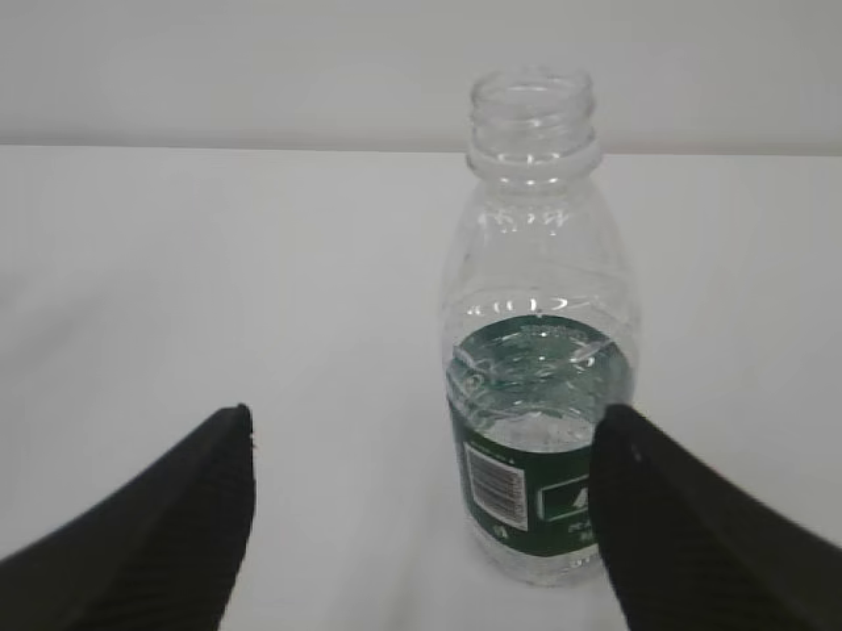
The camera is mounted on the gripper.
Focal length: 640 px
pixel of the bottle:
(540, 303)
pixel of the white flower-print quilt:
Can't see any white flower-print quilt
